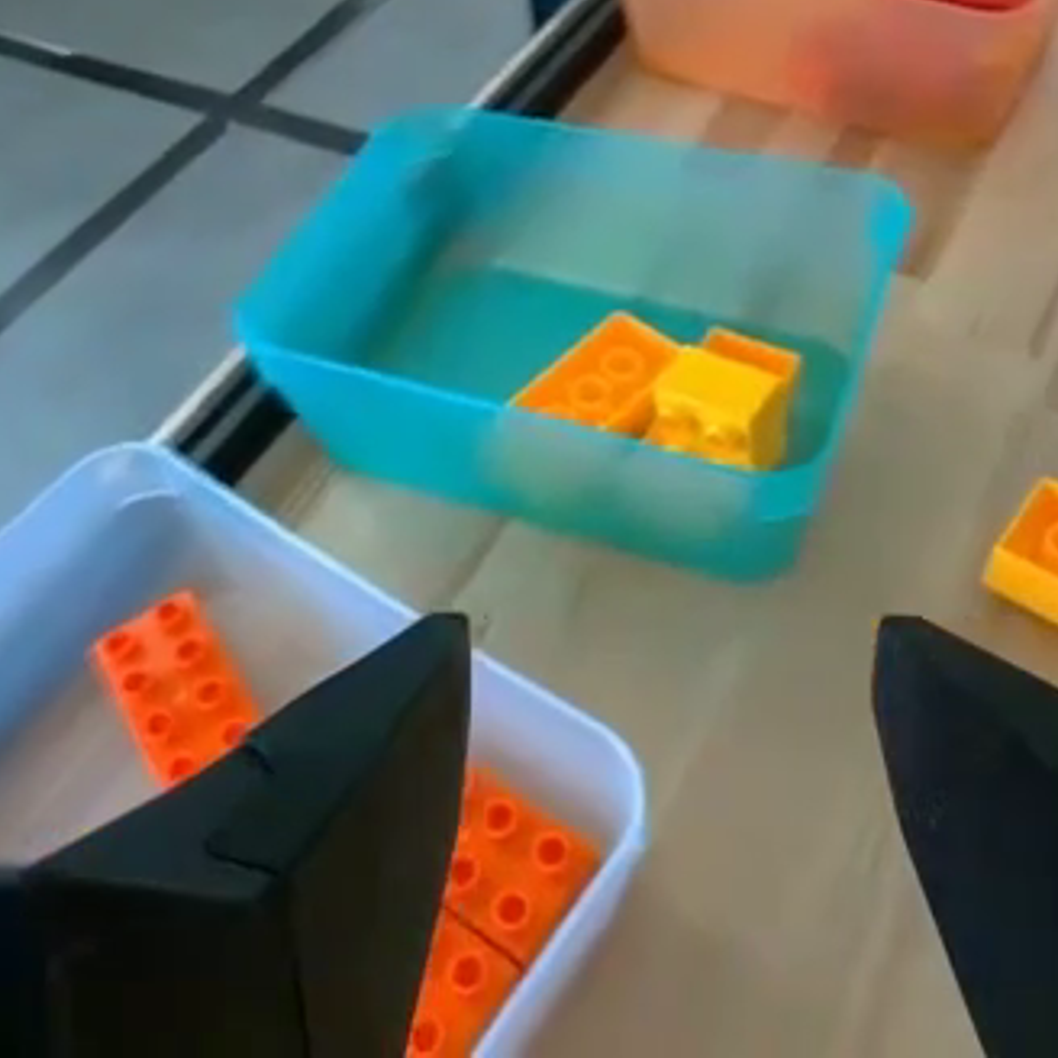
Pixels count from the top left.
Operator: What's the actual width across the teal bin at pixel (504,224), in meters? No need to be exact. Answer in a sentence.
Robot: The real width of the teal bin at pixel (504,224) is roughly 0.14 m.
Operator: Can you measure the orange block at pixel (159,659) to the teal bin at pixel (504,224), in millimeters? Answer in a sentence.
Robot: Taking depth into account, the orange block at pixel (159,659) and the teal bin at pixel (504,224) are 207 mm apart.
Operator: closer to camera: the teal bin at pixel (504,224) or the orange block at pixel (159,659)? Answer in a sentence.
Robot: Between the teal bin at pixel (504,224) and the orange block at pixel (159,659), the one that comes first in depth is the orange block.
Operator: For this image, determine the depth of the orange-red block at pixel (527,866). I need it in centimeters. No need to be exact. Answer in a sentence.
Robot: Relative to the camera, the orange-red block at pixel (527,866) sits at a depth of 25 cm.
